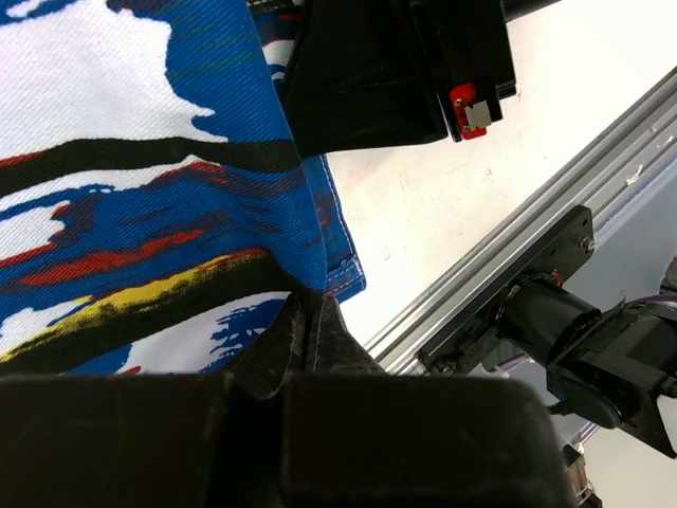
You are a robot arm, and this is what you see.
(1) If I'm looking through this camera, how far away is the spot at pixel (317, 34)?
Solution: 135 mm
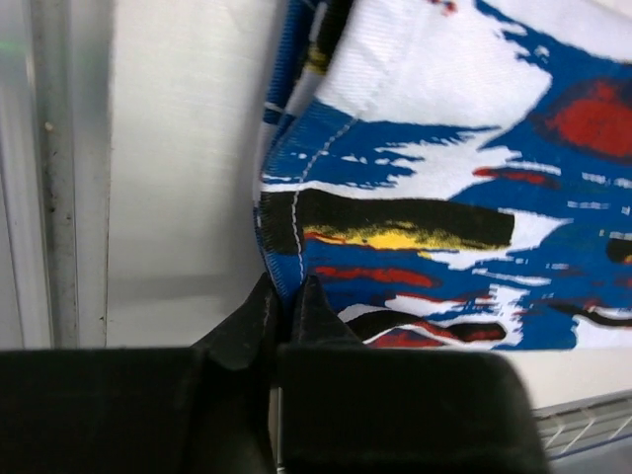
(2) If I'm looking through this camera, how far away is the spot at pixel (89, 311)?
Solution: 135 mm
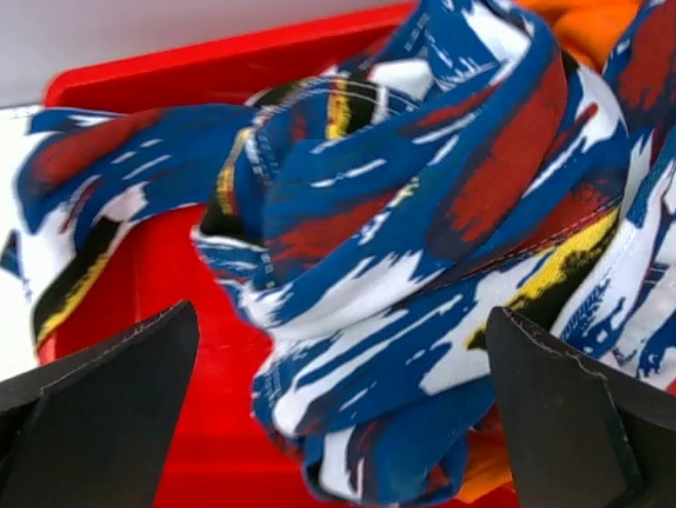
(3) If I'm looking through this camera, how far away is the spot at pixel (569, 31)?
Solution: 280 mm
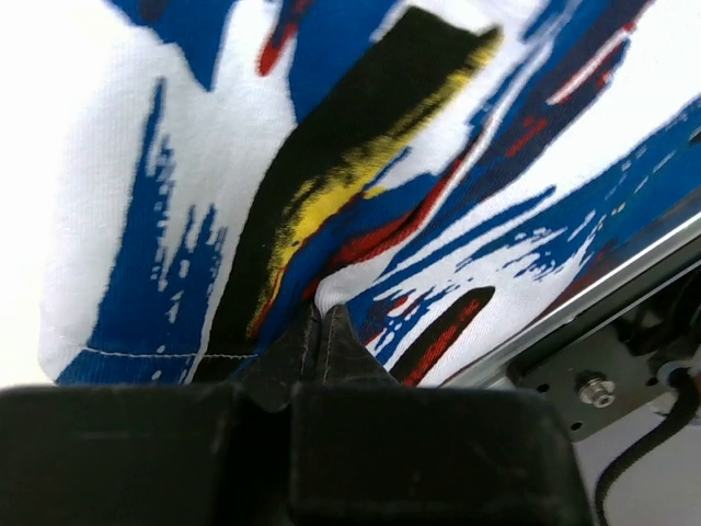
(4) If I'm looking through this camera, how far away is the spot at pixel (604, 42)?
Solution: 112 mm
